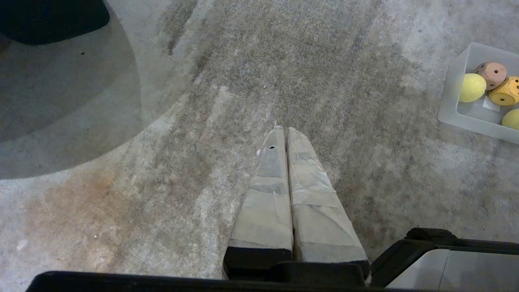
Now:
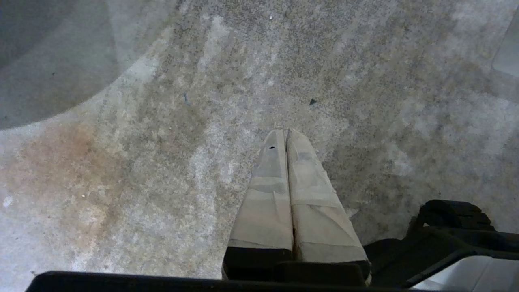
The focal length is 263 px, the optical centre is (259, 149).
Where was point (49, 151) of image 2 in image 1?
[71, 195]
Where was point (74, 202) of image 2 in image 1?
[85, 243]
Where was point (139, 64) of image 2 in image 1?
[159, 121]
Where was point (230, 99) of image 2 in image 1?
[232, 148]
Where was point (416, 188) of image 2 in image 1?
[397, 222]
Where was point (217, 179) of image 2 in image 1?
[219, 217]
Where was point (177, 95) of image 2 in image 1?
[189, 146]
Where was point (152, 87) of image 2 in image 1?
[168, 139]
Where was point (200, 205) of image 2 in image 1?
[203, 243]
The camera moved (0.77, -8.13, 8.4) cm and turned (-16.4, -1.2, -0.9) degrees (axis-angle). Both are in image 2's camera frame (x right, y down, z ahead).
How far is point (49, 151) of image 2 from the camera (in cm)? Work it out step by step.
Same point in image 1: (71, 195)
Lens distortion: small
Without the rotation = (71, 195) rotated by (16.4, 1.2, 0.9) degrees = (80, 116)
Shift in y = 116 − 151 = -35 px
Pixels from centre = 116 − 149 = -33 px
Depth = (focal length × move down − pixels from centre × move ahead) ÷ shift = (263 × (-8.13) − (-33) × 8.4) ÷ (-35) = (-2138.19 − (-277.2)) ÷ (-35) = -1860.99 ÷ (-35) = 53.2 cm
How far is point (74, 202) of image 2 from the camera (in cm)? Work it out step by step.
Same point in image 1: (85, 243)
Lens distortion: small
Without the rotation = (85, 243) rotated by (16.4, 1.2, 0.9) degrees = (101, 161)
Shift in y = 161 − 202 = -41 px
Pixels from centre = 161 − 149 = 12 px
Depth = (focal length × move down − pixels from centre × move ahead) ÷ shift = (263 × (-8.13) − 12 × 8.4) ÷ (-41) = (-2138.19 − 100.8) ÷ (-41) = -2238.99 ÷ (-41) = 54.6 cm
